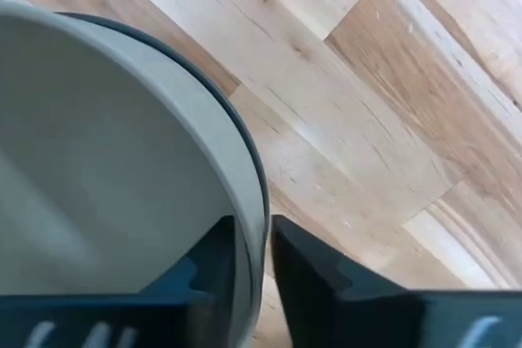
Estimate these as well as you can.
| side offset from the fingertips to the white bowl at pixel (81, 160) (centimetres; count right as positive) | -8.0 |
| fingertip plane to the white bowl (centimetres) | 4.8 |
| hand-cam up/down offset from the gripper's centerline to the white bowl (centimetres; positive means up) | 0.9 |
